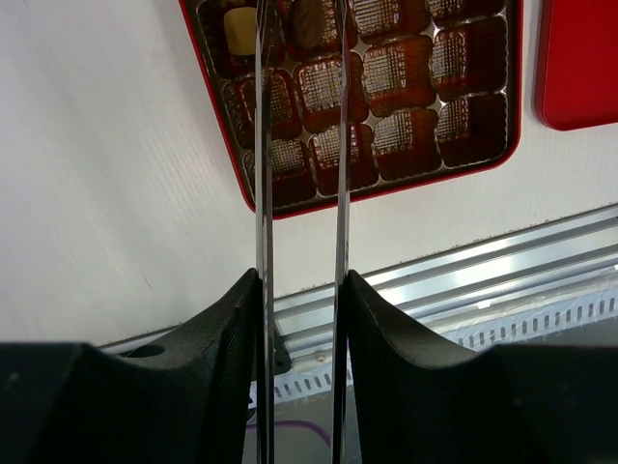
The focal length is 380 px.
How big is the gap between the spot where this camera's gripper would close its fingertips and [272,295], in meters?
0.20

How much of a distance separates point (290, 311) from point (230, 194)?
12.7 centimetres

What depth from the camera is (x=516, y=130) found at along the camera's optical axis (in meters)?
0.24

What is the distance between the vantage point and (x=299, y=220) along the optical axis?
0.32 meters

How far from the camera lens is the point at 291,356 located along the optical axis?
1.257 feet

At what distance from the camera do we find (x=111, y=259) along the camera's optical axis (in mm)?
326

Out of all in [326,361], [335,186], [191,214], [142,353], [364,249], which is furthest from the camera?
[326,361]

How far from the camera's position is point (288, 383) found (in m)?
0.40

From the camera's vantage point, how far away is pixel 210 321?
0.307 ft

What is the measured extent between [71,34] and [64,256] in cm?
17.7

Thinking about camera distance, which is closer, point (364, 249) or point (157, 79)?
point (157, 79)

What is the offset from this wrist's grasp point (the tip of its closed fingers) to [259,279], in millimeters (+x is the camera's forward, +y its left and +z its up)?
(-15, 15, 2)

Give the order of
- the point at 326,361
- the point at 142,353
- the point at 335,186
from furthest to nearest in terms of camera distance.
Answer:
the point at 326,361
the point at 335,186
the point at 142,353

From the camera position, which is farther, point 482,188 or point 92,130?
point 482,188

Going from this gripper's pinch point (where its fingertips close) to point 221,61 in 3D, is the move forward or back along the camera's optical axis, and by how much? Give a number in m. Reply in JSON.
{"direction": "forward", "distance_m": 0.071}

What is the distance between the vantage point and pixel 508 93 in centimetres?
23.2

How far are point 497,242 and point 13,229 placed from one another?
41.5cm

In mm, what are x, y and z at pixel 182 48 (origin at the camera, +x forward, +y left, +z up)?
(257, 87, 127)

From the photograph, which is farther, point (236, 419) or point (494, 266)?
point (494, 266)

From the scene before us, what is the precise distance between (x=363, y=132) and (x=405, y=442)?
209 millimetres

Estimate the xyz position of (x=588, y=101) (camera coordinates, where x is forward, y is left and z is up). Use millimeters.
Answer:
(286, -213, 101)

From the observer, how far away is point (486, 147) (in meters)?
0.26

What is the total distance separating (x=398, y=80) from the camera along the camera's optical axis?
0.26 meters

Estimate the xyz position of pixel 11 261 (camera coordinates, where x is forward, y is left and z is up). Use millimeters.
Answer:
(322, 256, -23)

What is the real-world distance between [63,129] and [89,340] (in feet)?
0.67

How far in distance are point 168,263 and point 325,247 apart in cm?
13.8

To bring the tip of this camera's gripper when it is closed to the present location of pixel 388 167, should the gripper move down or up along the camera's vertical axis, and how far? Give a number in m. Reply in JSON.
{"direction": "up", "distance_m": 0.065}
